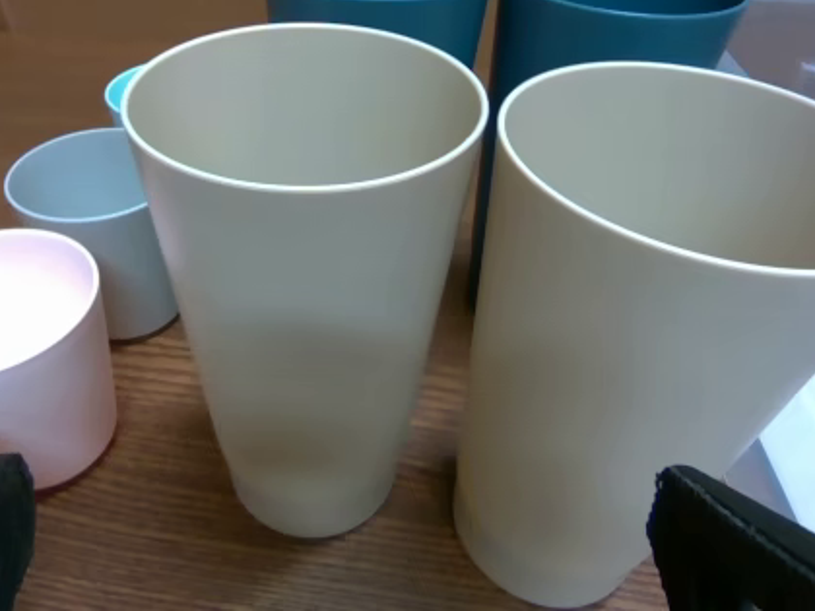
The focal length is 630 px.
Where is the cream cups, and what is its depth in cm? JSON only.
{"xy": [305, 262], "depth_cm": 13.4}
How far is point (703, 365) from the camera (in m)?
0.123
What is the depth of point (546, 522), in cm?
18.1
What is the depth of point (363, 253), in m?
0.134
